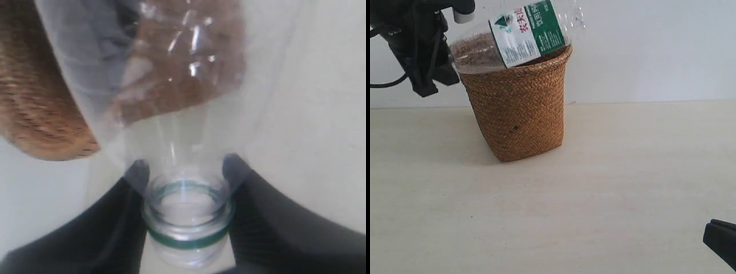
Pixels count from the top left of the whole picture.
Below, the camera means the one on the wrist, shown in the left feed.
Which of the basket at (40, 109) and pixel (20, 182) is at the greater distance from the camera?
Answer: pixel (20, 182)
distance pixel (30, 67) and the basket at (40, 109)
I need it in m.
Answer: 0.060 meters
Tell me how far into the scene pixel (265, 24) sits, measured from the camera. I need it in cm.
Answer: 34.8 centimeters
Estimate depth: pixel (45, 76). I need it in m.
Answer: 0.319 meters
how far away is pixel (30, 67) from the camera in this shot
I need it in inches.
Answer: 12.4 inches
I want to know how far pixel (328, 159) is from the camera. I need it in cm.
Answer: 33.9 centimeters
